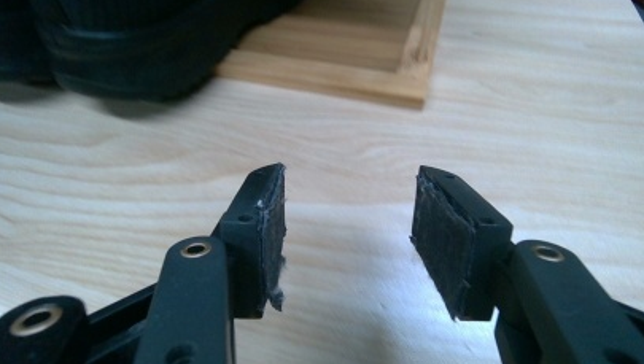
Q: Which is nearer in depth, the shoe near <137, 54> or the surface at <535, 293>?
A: surface at <535, 293>
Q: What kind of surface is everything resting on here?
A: A pale wood-grain surface
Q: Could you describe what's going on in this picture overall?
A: Two black gripper fingers with worn, rough-looking pads reach in from the bottom of the view, held apart with nothing between them. Beyond them is a light surface with a wood grain. Dark footwear and part of a wooden frame or tray are visible at the top.
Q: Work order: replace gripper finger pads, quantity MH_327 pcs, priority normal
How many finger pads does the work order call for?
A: MH_327 pcs
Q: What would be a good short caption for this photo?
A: Open black gripper near dark footwear and a wooden frame
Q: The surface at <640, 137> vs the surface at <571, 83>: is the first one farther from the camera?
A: No.
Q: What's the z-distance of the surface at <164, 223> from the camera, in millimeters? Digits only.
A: 166
